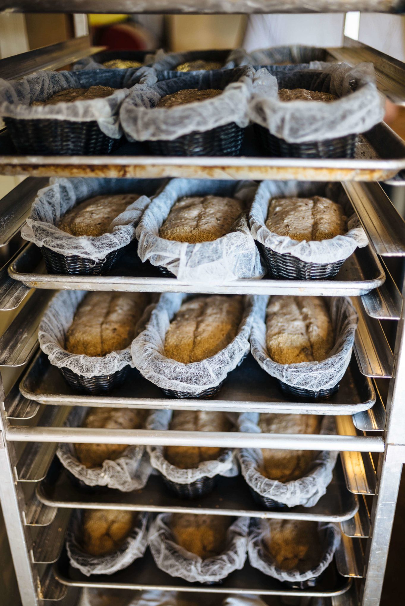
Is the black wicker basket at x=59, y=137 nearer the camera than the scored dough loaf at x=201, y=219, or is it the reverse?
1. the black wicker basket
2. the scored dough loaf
1.
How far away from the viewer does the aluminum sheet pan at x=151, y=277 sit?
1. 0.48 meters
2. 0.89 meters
2.
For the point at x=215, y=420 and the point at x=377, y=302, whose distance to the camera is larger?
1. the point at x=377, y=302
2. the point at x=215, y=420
2.
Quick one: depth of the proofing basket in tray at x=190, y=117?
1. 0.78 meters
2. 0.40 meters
1.
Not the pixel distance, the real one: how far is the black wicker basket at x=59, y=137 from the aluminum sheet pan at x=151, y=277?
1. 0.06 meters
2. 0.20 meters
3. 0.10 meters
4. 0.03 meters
2.
